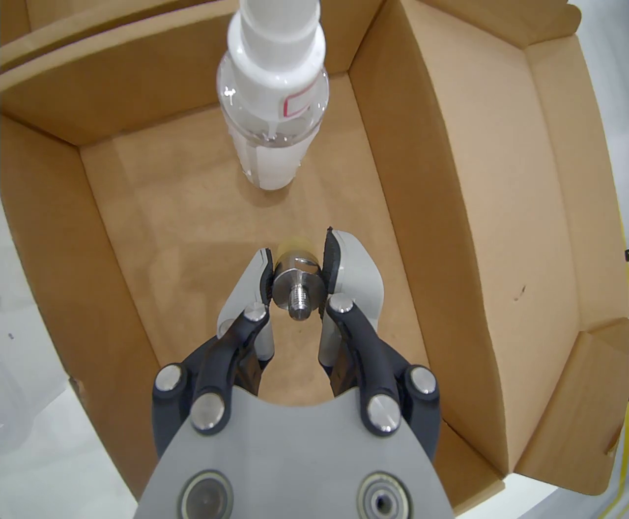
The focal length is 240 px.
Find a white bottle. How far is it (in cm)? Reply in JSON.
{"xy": [271, 76], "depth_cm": 6.0}
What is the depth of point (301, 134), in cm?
8.7
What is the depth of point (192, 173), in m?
0.165
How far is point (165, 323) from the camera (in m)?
0.168
